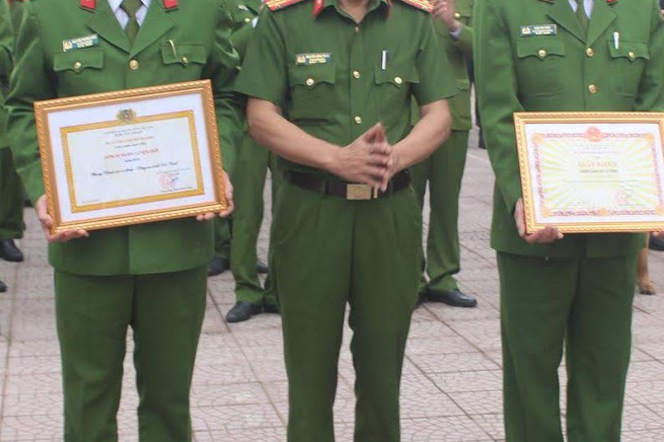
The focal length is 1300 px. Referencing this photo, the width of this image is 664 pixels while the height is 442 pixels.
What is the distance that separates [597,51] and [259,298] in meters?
3.67

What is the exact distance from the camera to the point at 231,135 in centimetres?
430

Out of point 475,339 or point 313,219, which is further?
point 475,339

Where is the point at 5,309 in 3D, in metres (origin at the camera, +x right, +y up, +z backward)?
(-1.99, -0.54, -8.02)

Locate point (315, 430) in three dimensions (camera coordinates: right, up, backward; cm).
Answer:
(-5, -69, -435)

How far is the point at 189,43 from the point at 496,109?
42.0 inches

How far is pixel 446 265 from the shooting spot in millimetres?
7856

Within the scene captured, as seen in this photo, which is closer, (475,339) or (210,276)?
(475,339)

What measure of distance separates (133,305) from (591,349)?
1564 mm

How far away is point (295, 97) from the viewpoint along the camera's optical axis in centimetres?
431

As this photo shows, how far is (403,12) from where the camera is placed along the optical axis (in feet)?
14.5

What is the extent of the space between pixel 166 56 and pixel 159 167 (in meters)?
0.38

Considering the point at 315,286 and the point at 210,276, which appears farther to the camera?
the point at 210,276

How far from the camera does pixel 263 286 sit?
27.0 ft

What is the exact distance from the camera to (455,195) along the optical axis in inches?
313

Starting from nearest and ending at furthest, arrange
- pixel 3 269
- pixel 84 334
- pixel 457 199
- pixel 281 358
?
pixel 84 334
pixel 281 358
pixel 457 199
pixel 3 269

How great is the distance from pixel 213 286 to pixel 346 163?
4.62 metres

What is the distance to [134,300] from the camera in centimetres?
421

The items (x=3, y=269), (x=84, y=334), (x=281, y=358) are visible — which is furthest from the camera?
(x=3, y=269)

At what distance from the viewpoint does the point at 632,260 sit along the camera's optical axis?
14.7 feet

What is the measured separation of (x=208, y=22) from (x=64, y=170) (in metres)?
0.71

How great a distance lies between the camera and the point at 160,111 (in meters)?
4.06

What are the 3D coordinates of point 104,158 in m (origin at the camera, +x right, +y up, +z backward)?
(-0.70, 0.19, -4.03)
